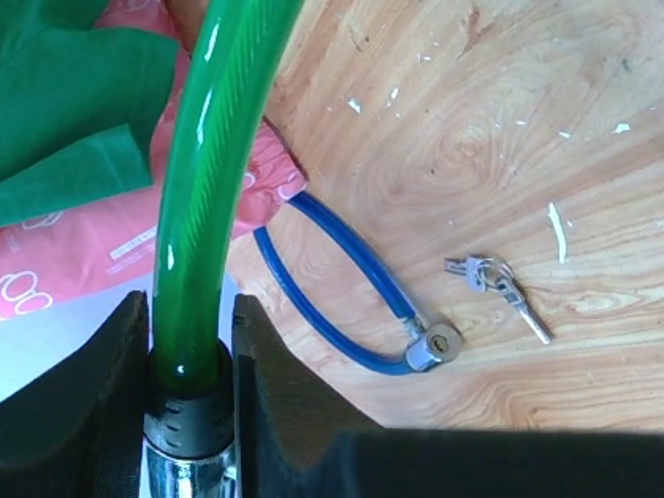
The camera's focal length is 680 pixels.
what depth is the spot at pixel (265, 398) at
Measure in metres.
0.09 m or so.
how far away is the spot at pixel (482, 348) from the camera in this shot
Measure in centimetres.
44 cm.
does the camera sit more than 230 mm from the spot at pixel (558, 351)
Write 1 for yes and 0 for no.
1
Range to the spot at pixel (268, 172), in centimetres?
Depth: 49 cm.
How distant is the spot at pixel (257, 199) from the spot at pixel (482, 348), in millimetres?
I get 181 mm.
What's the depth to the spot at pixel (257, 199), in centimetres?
Its depth is about 49 cm.
